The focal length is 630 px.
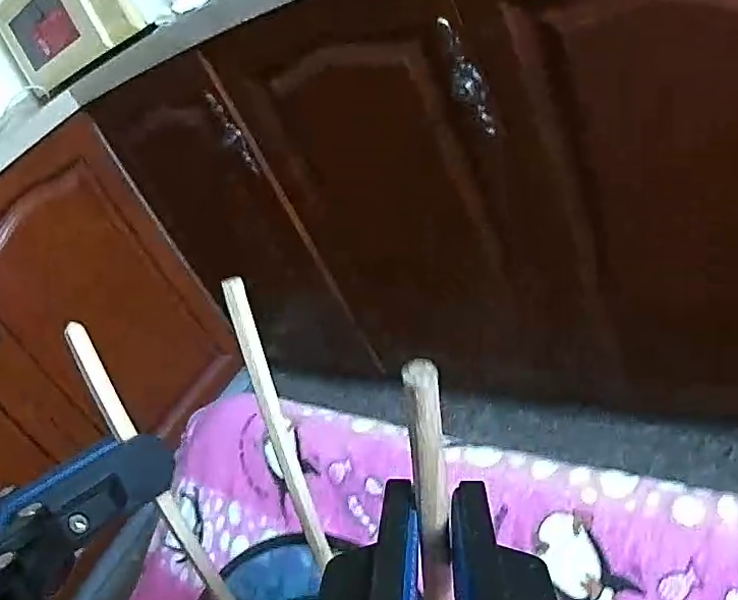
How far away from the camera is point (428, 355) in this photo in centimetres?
106.0

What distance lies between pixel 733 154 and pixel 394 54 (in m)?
0.383

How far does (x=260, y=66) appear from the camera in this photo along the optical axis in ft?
2.602

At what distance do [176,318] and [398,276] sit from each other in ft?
1.797

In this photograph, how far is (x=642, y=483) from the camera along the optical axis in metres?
0.253

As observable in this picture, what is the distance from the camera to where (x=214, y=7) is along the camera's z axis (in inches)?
29.13

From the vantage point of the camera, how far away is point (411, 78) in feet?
2.264

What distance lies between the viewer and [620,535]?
23.7 centimetres

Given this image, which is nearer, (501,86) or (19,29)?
(501,86)

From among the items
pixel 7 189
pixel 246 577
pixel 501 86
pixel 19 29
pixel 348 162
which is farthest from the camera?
pixel 19 29

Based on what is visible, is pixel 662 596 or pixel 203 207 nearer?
pixel 662 596

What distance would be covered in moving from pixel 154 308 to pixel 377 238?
0.550 meters

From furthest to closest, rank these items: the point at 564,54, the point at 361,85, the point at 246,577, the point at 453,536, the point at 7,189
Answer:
the point at 7,189, the point at 361,85, the point at 564,54, the point at 246,577, the point at 453,536

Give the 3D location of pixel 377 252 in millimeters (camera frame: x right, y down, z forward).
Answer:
(12, -71, 940)

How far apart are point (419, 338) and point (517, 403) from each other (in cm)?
20.0

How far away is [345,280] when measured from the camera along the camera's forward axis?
1032mm

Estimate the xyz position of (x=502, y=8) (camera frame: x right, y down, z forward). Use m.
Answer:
(0.128, -0.294, 0.573)

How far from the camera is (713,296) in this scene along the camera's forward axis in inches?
26.43

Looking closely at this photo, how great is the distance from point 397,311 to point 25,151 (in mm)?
728

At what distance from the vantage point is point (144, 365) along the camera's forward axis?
1209 millimetres

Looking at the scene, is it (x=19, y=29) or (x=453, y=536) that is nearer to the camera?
(x=453, y=536)

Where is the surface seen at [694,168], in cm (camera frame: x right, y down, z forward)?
(33.3, -14.1, 57.8)

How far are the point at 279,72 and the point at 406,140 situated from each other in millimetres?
194
